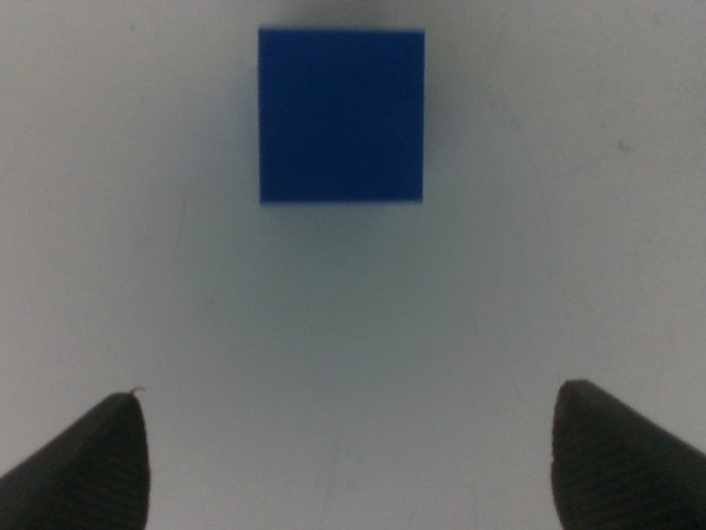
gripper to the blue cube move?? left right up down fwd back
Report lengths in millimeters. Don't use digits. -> left zero millimetres / up thirty-nine millimetres / forward one hundred two millimetres
